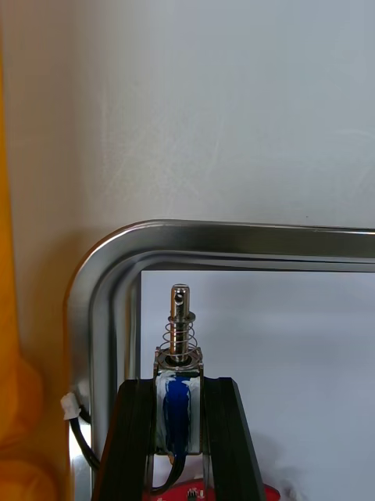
**how big is the white plug seen at column 73, row 412 lengthwise
(in metres) Round it. Tell me briefly.**
About 0.01 metres.

**What's the distance to the white plug seen at column 73, row 412 from the camera position in metres? Round it. Tell me briefly.**
The depth is 0.14 metres.

